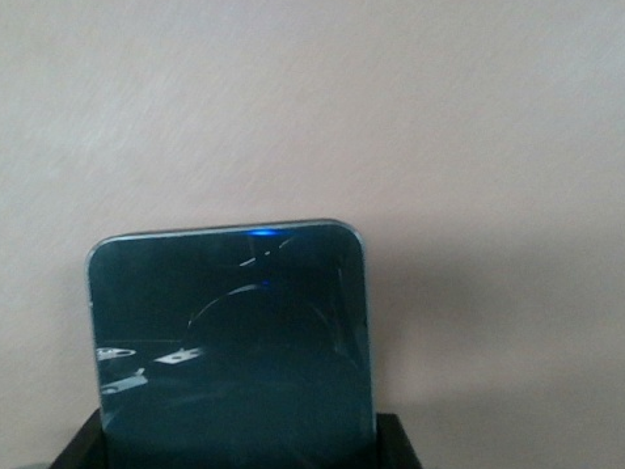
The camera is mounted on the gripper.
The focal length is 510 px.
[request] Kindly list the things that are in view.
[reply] Phone-like dark slab, black parts, beige surface
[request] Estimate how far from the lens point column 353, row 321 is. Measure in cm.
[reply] 13.5cm.
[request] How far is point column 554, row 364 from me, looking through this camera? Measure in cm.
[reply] 16.3cm.
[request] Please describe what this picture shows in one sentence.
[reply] A dark, glossy, rounded rectangular object resembling a phone, with black parts on either side of its lower end, appears in front of a plain beige surface.
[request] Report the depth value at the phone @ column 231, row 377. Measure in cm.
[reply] 13.3cm.
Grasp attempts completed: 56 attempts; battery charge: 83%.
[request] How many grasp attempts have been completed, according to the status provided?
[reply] 56 attempts
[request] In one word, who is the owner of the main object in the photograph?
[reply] Unknown
